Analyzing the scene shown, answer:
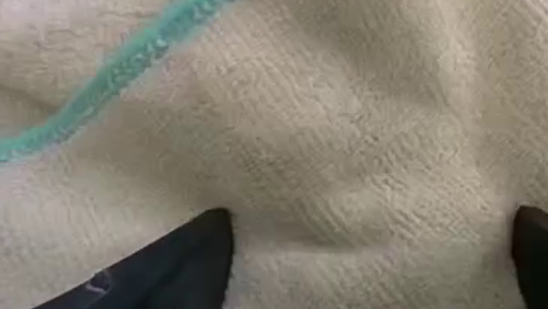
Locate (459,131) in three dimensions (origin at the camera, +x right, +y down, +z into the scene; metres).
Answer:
(0.043, -0.005, 0.108)

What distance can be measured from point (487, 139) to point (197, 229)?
0.219 feet

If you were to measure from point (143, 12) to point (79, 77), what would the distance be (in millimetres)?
22

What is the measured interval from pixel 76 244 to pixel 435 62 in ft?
0.296

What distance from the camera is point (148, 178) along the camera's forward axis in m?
0.117

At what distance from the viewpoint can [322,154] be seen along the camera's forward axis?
10.6cm

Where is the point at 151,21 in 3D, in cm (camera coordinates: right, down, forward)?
(-2.9, -3.2, 12.2)

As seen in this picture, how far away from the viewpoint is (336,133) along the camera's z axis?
107 mm

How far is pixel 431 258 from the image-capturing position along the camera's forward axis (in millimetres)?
99

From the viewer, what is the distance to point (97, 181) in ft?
0.391

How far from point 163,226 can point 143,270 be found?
37mm

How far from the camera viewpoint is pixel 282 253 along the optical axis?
0.107 meters

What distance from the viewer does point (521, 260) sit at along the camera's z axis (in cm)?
9.5

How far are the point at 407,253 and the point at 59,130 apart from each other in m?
0.086

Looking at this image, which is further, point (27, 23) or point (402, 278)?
point (27, 23)

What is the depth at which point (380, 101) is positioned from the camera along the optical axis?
0.110 meters

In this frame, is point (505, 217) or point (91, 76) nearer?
point (505, 217)

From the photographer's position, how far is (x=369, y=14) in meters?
0.111

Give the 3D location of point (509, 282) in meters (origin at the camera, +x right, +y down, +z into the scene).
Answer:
(0.050, 0.027, 0.097)

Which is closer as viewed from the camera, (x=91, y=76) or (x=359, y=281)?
(x=359, y=281)

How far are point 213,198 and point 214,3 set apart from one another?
4.7 cm
